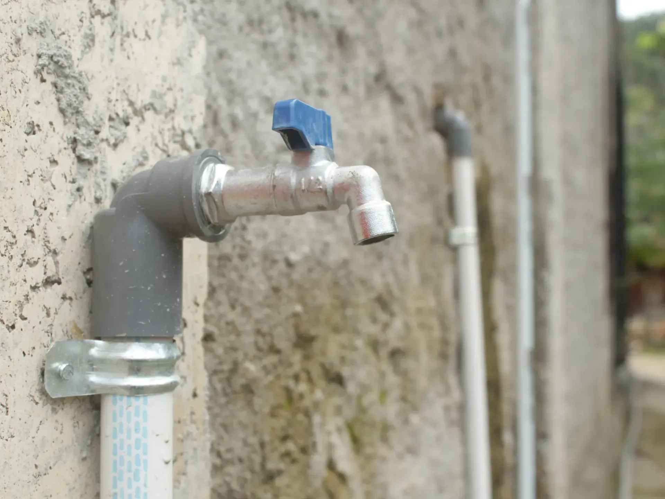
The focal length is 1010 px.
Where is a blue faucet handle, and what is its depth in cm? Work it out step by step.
Position in the image: (302, 125)
Edge pixels: (273, 109), (332, 141)
Apparent span = √((332 - 273)² + (141 - 109)²) = 67 px
True span ≈ 2.2 cm
Distance = focal length × true span / apparent span = 1010 × 2.2 / 67 = 33.2 cm
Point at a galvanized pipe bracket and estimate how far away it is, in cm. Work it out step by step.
Position in the image: (110, 367)
Edge pixels: (44, 370), (174, 366)
Apparent span = √((174 - 44)² + (370 - 366)²) = 130 px
True span ≈ 4.4 cm
Distance = focal length × true span / apparent span = 1010 × 4.4 / 130 = 34.2 cm
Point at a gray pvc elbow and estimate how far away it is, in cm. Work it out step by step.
Position in the image: (148, 249)
Edge pixels: (117, 336), (181, 157)
Apparent span = √((181 - 117)² + (336 - 157)²) = 190 px
True span ≈ 6.6 cm
Distance = focal length × true span / apparent span = 1010 × 6.6 / 190 = 35.1 cm
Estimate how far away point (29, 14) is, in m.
0.337
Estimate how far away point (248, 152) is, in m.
0.456
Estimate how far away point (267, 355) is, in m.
0.459
